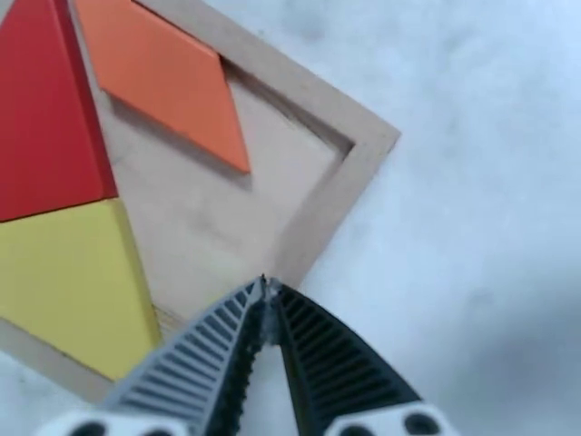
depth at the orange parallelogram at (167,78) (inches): 4
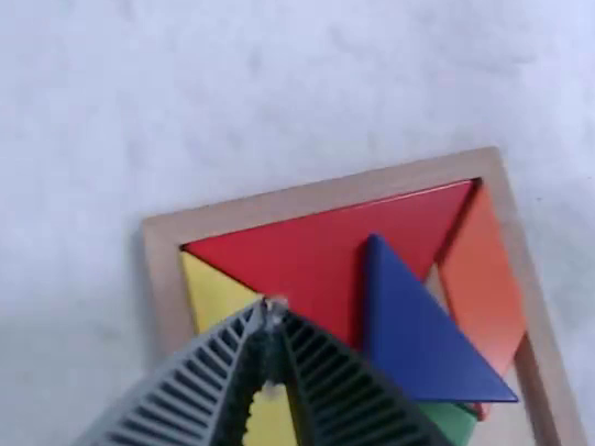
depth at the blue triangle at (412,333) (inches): 5
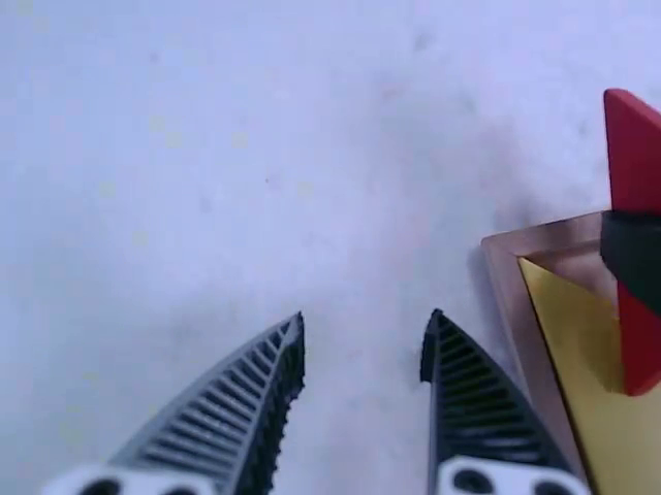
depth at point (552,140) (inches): 7
